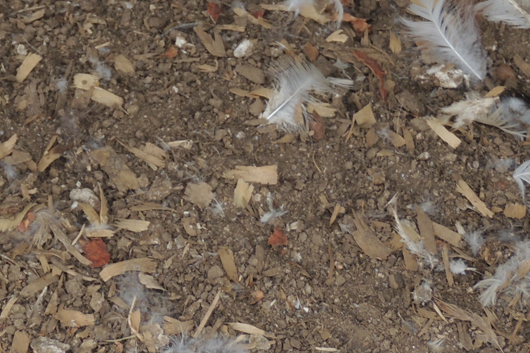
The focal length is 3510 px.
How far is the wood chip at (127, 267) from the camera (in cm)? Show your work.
Edge pixels: (99, 273), (156, 264)
True span ≈ 3.3 cm
Span in pixels = sqrt((156 - 99)^2 + (273 - 264)^2) = 58 px
Depth = focal length * true span / span in pixels = 3510 * 3.3 / 58 = 199.7 cm
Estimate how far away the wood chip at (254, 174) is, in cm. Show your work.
Edge pixels: (225, 176), (277, 174)
True span ≈ 3.1 cm
Span in pixels = sqrt((277 - 225)^2 + (176 - 174)^2) = 52 px
Depth = focal length * true span / span in pixels = 3510 * 3.1 / 52 = 209.2 cm
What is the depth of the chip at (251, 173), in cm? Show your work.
Edge pixels: (224, 176), (277, 174)
True span ≈ 3.1 cm
Span in pixels = sqrt((277 - 224)^2 + (176 - 174)^2) = 53 px
Depth = focal length * true span / span in pixels = 3510 * 3.1 / 53 = 205.3 cm
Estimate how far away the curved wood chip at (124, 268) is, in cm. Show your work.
Edge pixels: (99, 273), (156, 263)
True span ≈ 3.3 cm
Span in pixels = sqrt((156 - 99)^2 + (273 - 263)^2) = 58 px
Depth = focal length * true span / span in pixels = 3510 * 3.3 / 58 = 199.7 cm
